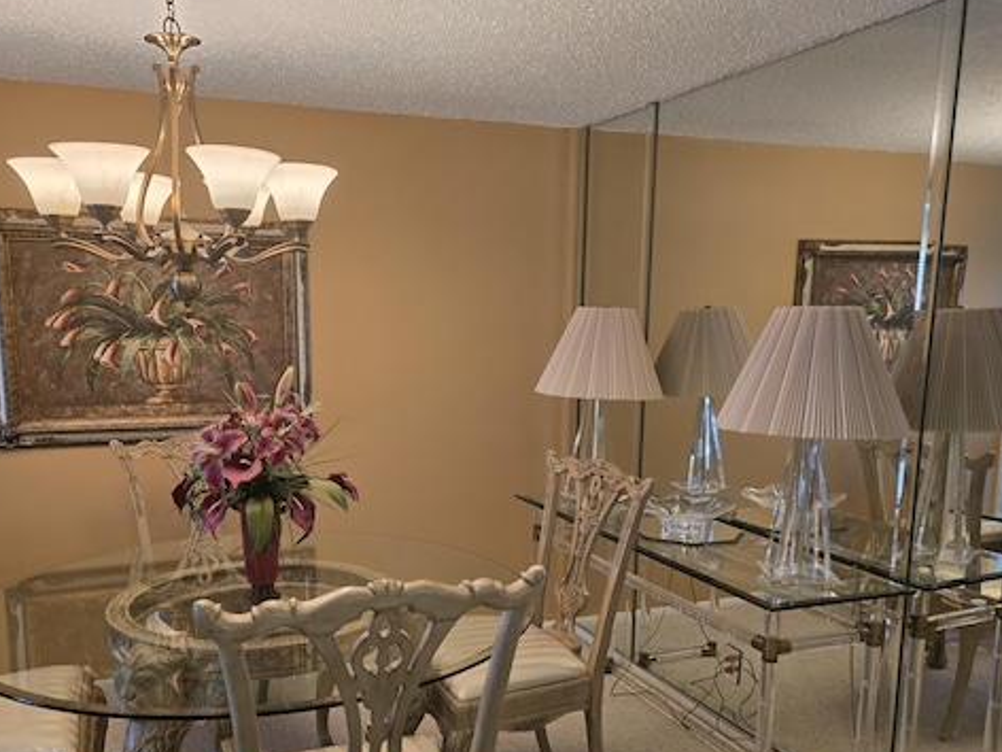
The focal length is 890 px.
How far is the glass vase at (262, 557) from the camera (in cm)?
232.8
